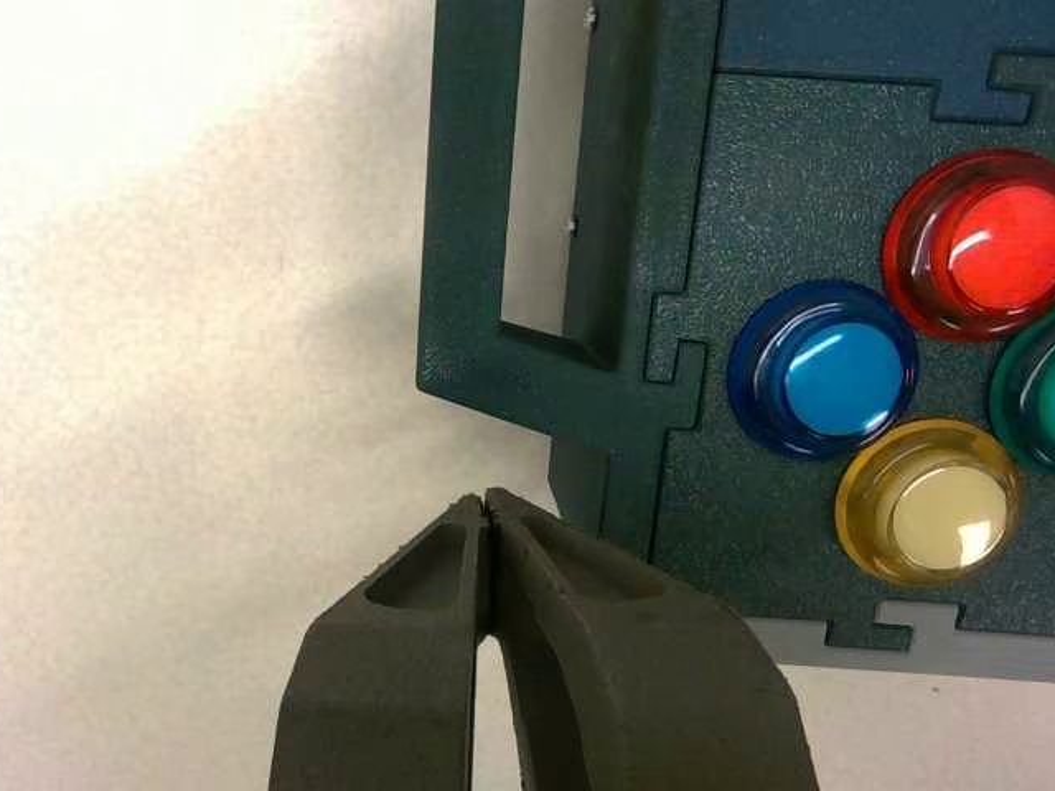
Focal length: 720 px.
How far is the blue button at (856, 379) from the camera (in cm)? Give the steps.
Actual size ≈ 2.0 cm
Endpoints: (785, 379), (902, 379)
Size in pixels = 902 - 785 = 117 px
Depth = focal length · actual size / size in pixels = 720 · 2.0 / 117 = 12.3 cm
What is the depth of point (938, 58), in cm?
12.1
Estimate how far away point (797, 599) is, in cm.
14.1
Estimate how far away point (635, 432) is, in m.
0.136
